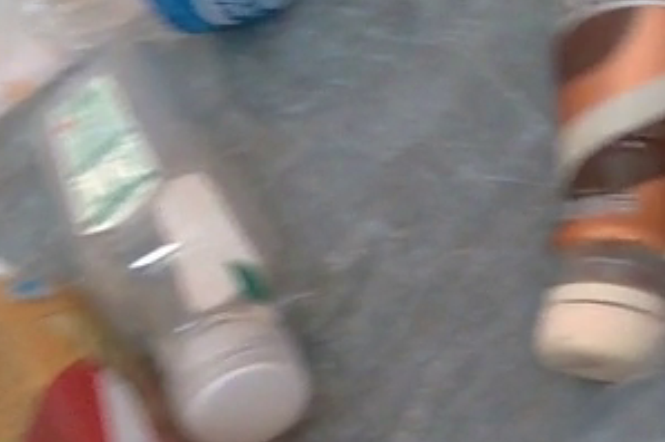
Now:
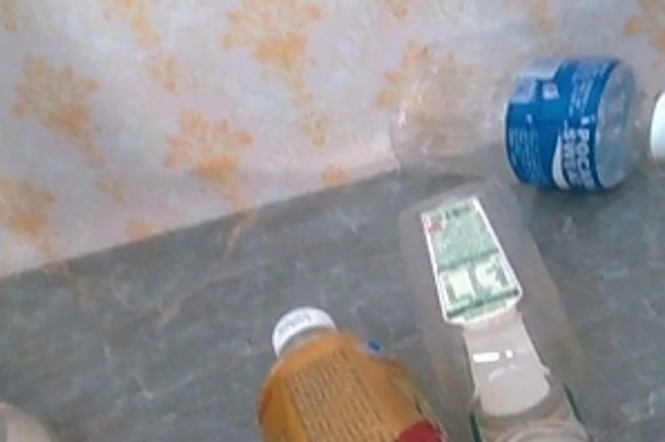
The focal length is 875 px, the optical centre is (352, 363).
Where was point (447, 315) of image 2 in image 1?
[85, 226]
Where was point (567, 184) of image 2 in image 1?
[230, 19]
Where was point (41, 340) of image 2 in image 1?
out of view
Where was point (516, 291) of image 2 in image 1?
[156, 171]
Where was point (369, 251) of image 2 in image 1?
hidden
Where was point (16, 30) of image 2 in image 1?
out of view
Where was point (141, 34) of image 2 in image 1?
out of view
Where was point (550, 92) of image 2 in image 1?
out of view
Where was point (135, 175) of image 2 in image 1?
out of view
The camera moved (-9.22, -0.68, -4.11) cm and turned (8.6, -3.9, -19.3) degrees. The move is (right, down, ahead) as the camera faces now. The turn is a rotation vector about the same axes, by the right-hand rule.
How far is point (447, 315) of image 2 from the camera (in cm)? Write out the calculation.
Same point in image 1: (85, 226)
Lens distortion: small
Without the rotation = (85, 226) rotated by (-8.6, 3.9, 19.3) degrees = (188, 290)
Parallax in x = 188 − 447 = -259 px
Pixels from centre = 188 − 352 = -164 px
Depth = (focal length × move right − pixels from centre × move ahead) / parallax = (875 × (-9.22) − (-164) × (-4.11)) / (-259) = (-8067.5 − 674.04) / (-259) = -8741.54 / (-259) = 33.8 cm
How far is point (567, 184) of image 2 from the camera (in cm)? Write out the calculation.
Same point in image 1: (230, 19)
Lens distortion: small
Without the rotation = (230, 19) rotated by (-8.6, 3.9, 19.3) degrees = (387, 152)
Parallax in x = 387 − 567 = -180 px
Pixels from centre = 387 − 352 = 35 px
Depth = (focal length × move right − pixels from centre × move ahead) / parallax = (875 × (-9.22) − 35 × (-4.11)) / (-180) = (-8067.5 − (-143.85)) / (-180) = -7923.65 / (-180) = 44.0 cm
